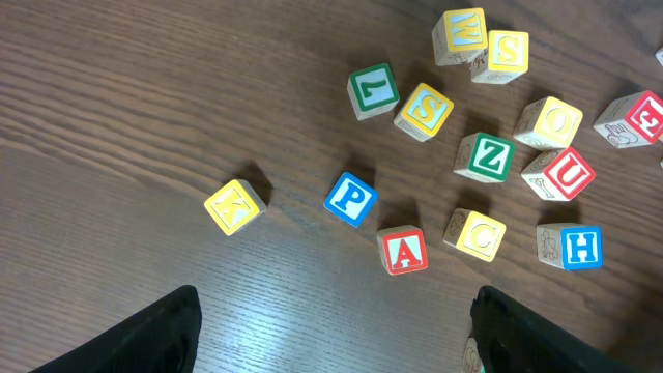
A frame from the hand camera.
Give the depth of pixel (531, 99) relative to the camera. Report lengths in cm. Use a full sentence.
Seen from the camera, pixel (531, 99) lies at a depth of 27.7 centimetres.

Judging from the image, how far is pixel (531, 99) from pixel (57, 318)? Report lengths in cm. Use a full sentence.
Between pixel (531, 99) and pixel (57, 318), the distance is 42.5 centimetres.

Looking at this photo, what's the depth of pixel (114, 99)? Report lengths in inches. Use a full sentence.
Pixel (114, 99) has a depth from the camera of 10.6 inches.

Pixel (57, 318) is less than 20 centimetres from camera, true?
no

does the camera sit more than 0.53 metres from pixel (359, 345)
no

